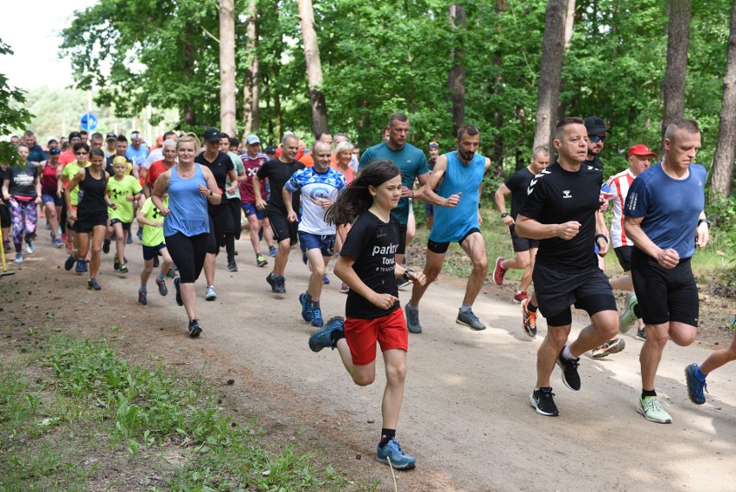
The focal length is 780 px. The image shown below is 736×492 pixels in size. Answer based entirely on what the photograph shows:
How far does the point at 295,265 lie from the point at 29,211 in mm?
5981

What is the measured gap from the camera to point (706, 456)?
5.38 metres

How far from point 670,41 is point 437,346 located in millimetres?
9443

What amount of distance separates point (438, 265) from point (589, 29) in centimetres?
1749

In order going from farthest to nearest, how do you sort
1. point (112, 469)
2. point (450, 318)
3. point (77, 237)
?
point (77, 237), point (450, 318), point (112, 469)

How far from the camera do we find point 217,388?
6.73 m

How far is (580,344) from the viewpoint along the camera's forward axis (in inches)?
244

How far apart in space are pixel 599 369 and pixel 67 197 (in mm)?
8569

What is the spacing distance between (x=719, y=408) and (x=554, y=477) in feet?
7.54

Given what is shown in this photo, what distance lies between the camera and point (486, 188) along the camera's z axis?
68.1 ft

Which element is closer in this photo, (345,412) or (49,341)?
(345,412)

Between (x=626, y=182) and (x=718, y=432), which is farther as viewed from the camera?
(x=626, y=182)

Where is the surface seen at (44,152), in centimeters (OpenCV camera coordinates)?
(-785, -226, 1895)

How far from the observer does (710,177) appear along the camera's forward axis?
56.3 feet

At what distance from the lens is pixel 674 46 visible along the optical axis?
14672mm

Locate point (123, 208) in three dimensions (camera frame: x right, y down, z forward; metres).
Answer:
(-4.06, -0.62, 12.94)

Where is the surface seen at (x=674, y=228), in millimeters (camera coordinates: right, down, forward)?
(2363, -133, 6027)

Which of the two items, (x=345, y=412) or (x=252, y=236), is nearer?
(x=345, y=412)

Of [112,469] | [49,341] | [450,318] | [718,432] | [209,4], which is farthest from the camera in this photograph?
[209,4]

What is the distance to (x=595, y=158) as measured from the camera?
754 cm

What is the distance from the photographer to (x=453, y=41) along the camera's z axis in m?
20.0

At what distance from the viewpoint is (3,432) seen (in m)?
5.55

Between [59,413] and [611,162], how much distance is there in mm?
19568
